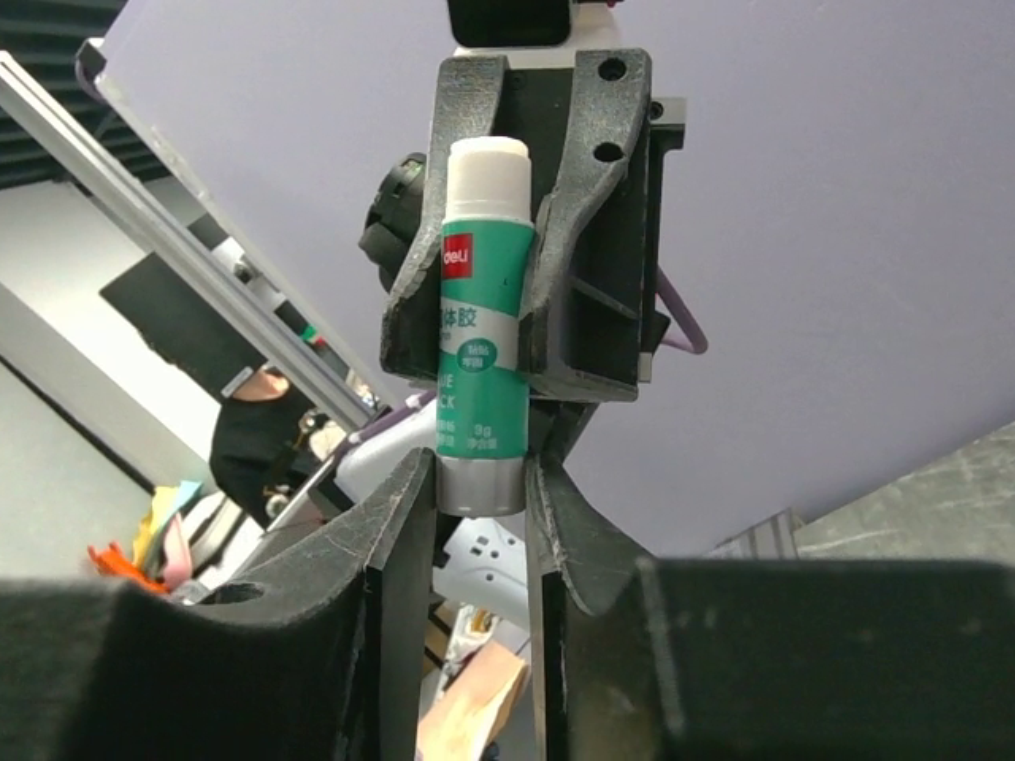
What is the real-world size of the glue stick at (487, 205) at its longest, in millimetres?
About 76 mm.
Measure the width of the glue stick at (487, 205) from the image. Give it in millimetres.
About 15 mm.
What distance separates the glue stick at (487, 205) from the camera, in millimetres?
About 137 mm.
